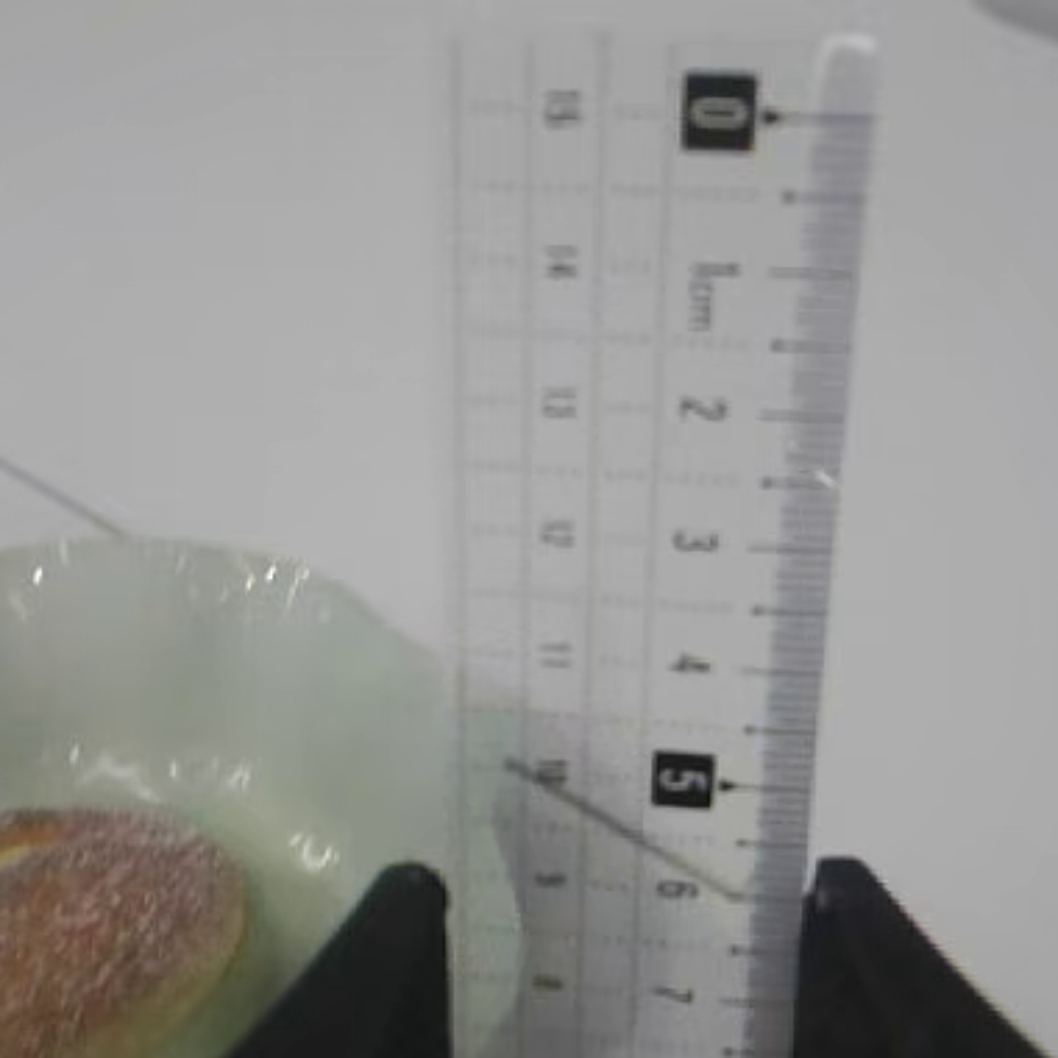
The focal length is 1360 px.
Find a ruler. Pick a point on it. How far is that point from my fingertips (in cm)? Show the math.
Where the fingertips would meet: at (613, 901), depth: about 12.1 cm
Ruler: at (661, 196), depth: about 9.7 cm
Forward = object depth - fingertip depth = 9.7 - 12.1 = -2.4 cm
Right of the fingertips: about 0.4 cm
Down from the fingertips: about -5.5 cm
Straight-line distance = sqrt(forward^2 + right^2 + down^2) = sqrt((-2.4)^2 + 0.4^2 + (-5.5)^2) = 6.0 cm
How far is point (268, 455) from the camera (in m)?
0.511
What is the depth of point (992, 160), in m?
0.689
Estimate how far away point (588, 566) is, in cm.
10.8
